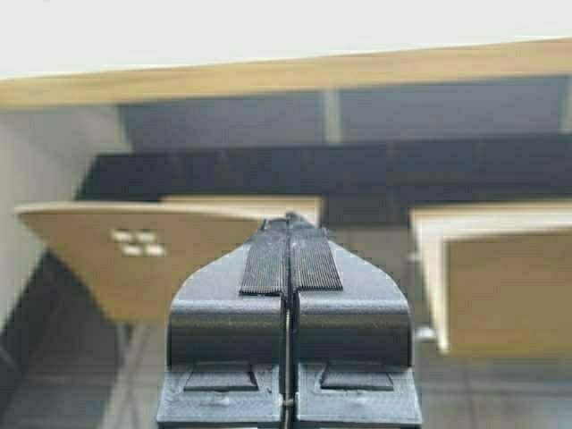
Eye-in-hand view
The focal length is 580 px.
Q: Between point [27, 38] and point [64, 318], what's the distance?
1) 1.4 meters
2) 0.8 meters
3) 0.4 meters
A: 2
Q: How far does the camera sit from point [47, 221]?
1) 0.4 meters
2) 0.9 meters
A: 2
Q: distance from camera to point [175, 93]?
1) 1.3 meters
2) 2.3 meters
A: 1
